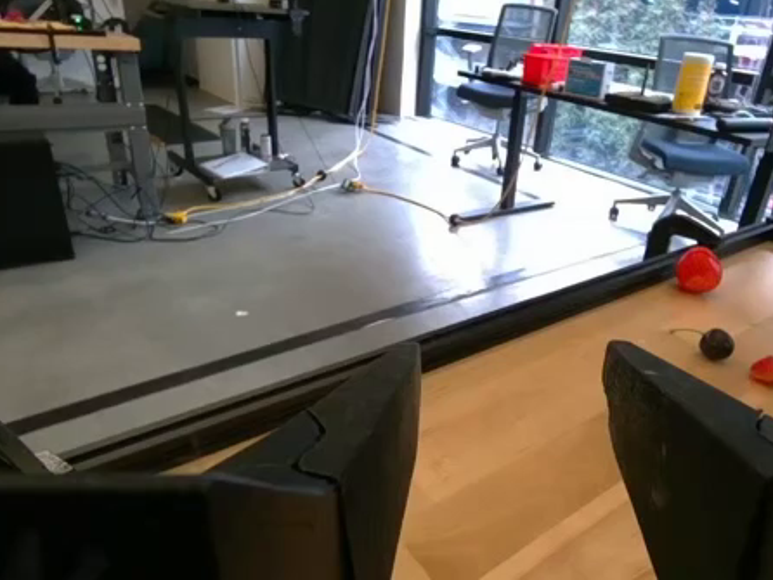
TCP delta to the small strawberry at (x=772, y=371) (mm): right by 232, down by 161, forward by 282
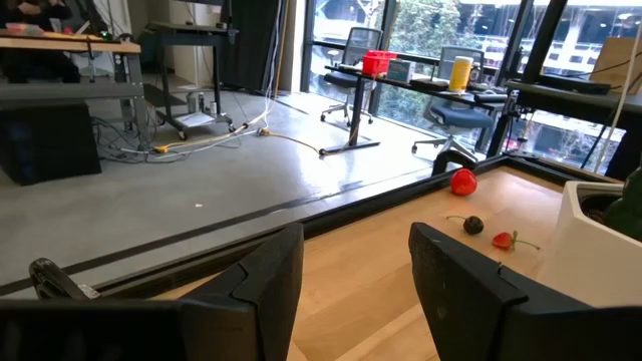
TCP delta to the small strawberry at (x=505, y=241) (mm): right by 230, down by 163, forward by 282
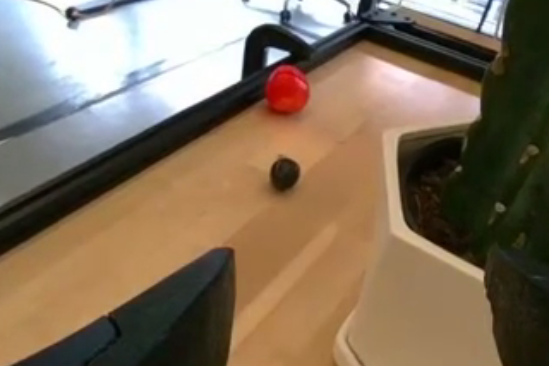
TCP delta to the white hexagonal pot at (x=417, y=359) (mm): right by 37, down by 105, forward by 110
